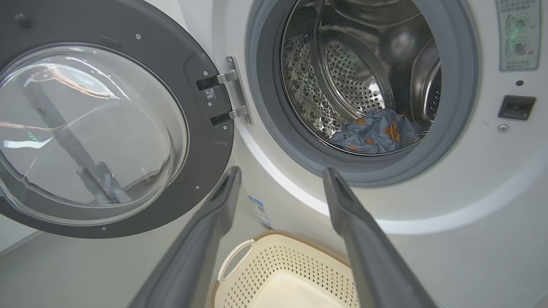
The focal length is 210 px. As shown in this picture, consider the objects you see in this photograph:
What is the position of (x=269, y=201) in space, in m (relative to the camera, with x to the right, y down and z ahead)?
(-0.006, 0.117, 0.511)

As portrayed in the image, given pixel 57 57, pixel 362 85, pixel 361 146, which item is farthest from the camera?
pixel 362 85

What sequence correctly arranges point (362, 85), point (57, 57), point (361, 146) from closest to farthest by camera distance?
point (57, 57) → point (361, 146) → point (362, 85)

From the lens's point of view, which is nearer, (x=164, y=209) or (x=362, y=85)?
(x=164, y=209)

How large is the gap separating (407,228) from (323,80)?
0.472m

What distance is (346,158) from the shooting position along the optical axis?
38.1 centimetres

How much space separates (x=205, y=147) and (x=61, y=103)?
21.1 cm

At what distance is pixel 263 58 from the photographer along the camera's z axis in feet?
1.127

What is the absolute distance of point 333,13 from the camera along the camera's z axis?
52.9 cm

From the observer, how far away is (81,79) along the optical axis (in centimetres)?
27.8

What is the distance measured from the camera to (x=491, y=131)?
7.25 inches

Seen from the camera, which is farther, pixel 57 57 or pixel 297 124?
pixel 297 124

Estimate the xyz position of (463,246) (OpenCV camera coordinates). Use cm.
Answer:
(22.8, 11.1, 24.1)

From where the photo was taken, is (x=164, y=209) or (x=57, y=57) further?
(x=164, y=209)

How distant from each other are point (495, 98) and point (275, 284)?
52.4 centimetres

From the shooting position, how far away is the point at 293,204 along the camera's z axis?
44.7 cm

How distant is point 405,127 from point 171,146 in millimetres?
435

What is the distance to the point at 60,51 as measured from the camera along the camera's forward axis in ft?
0.848

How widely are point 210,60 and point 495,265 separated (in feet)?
1.556

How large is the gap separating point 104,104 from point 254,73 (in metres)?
0.225

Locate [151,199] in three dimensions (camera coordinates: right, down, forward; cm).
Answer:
(-20.7, 8.0, 36.0)

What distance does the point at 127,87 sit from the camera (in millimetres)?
304

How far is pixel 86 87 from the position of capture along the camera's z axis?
28.3 cm
